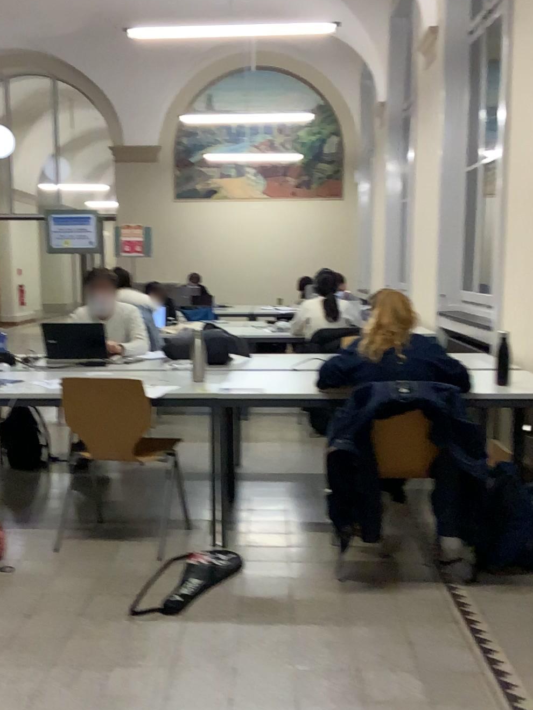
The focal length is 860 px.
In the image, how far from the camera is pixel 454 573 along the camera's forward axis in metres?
3.55

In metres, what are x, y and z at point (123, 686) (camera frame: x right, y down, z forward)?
(-0.44, 1.01, 2.59)

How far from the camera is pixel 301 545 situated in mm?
3914

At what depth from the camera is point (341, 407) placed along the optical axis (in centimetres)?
360

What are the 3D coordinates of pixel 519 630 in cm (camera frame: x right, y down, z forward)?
(89, 97, 305)

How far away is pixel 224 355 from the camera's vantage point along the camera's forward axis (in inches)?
190

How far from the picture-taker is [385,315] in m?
3.67

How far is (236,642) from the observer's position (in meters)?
2.91

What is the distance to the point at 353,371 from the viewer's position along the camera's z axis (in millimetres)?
3651

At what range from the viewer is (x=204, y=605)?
10.5 ft

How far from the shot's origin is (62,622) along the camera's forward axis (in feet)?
9.99

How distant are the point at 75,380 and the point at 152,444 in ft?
1.88

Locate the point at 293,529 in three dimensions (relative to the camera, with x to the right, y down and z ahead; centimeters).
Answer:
(13, 85, 415)
